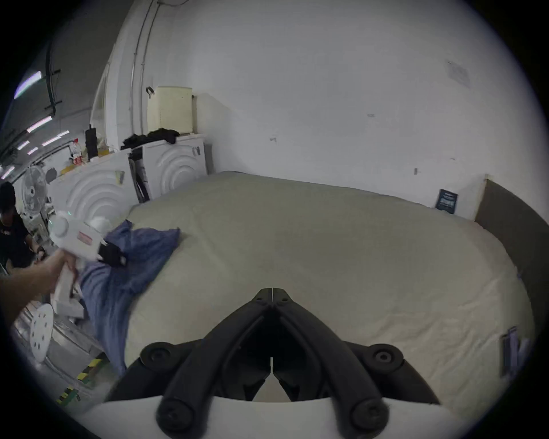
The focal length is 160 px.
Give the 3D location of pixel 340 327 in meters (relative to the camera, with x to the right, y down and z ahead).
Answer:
(0.114, 0.187, 0.228)

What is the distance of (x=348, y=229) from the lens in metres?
0.49

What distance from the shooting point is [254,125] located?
1081mm

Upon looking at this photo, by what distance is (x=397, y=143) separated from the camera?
2.360 feet

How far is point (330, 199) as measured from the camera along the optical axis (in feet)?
2.43

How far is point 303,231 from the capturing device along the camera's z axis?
0.49 metres

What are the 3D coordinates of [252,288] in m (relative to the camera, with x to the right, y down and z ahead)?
(-0.044, 0.139, 0.310)

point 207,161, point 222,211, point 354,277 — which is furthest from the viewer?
point 207,161

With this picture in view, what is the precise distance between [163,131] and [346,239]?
1.31 metres

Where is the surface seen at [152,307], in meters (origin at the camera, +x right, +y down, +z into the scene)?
(-0.251, 0.181, 0.241)

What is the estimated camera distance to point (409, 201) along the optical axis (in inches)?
30.01

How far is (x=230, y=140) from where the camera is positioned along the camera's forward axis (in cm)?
122.7

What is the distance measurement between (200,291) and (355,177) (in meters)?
1.01

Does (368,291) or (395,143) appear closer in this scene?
(368,291)

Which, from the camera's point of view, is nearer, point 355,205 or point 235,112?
point 355,205

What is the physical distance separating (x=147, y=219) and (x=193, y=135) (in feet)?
2.83

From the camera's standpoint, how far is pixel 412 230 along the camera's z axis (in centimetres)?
47.9

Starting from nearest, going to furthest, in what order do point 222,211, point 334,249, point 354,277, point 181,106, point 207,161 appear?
point 354,277, point 334,249, point 222,211, point 181,106, point 207,161

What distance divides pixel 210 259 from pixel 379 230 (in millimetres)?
536

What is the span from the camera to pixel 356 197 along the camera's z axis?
78.4 cm

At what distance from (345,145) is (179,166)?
1.17 metres

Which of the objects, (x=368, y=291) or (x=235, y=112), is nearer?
(x=368, y=291)

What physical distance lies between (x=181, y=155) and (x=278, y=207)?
0.93 metres
